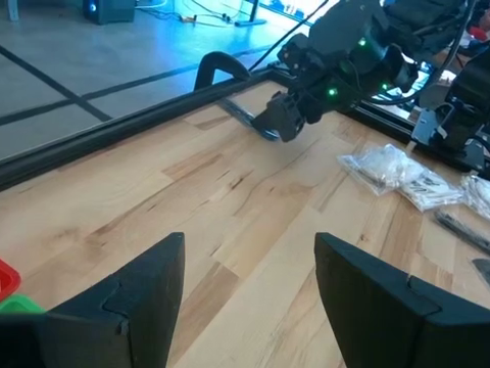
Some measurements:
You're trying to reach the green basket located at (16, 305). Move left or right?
left

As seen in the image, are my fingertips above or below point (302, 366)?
above

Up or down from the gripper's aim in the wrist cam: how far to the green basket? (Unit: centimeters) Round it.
down: 7 centimetres

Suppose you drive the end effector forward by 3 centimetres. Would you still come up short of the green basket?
yes

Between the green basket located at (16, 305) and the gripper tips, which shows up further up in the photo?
the gripper tips

